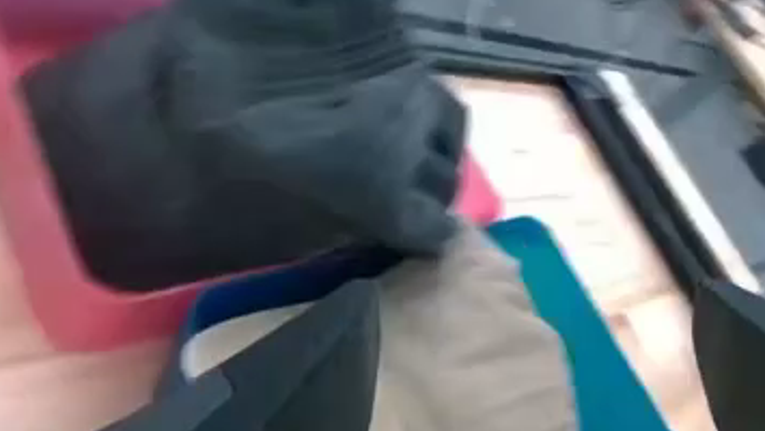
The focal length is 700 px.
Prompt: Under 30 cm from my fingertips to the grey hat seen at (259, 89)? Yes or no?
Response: Yes.

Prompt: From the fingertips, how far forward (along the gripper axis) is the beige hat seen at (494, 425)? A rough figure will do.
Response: Approx. 12 cm.

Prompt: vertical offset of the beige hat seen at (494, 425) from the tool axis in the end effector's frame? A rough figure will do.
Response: Down 11 cm.

